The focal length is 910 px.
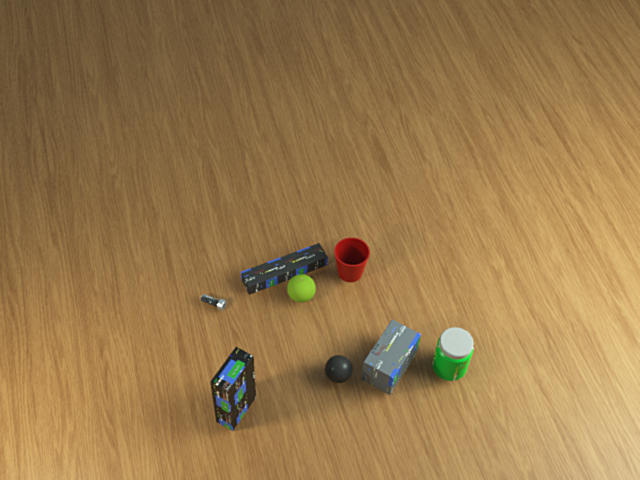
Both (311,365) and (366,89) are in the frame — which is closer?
(311,365)

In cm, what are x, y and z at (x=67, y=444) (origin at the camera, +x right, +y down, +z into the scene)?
(-48.6, 39.4, 174.9)

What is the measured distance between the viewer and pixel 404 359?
1796 millimetres

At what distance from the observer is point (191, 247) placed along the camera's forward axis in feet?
6.681

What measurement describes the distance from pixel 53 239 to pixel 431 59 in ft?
3.575

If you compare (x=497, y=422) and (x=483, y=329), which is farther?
(x=483, y=329)

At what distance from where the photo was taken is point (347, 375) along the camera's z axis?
1811mm

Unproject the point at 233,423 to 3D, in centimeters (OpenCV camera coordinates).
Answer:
(-16.7, 35.5, 175.5)

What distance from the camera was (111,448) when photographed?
5.729 feet

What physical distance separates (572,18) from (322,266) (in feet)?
3.654

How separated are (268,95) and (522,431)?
41.92 inches

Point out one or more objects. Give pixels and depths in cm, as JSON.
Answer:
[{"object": "cup", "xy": [351, 258], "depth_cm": 200.8}, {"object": "box", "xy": [284, 268], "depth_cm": 196.9}]

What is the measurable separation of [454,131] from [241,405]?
0.926m

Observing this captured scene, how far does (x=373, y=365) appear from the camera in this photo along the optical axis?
1.786m

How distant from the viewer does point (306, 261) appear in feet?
6.500

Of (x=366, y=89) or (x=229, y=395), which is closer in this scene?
(x=229, y=395)

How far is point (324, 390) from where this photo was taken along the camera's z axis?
6.013 feet

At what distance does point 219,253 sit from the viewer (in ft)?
6.655
